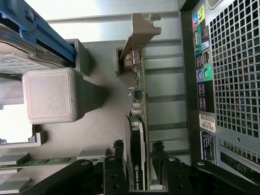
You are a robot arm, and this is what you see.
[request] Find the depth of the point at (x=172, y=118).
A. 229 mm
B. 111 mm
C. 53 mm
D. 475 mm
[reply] A
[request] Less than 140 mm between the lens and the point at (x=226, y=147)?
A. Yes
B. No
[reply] B
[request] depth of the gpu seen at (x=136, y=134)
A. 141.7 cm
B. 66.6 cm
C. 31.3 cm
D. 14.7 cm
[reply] D
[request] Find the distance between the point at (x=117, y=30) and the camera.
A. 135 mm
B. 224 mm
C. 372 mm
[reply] B
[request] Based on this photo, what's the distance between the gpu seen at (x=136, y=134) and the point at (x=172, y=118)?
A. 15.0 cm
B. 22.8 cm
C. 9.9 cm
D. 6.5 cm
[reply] C
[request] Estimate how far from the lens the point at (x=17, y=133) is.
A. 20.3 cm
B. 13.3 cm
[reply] A
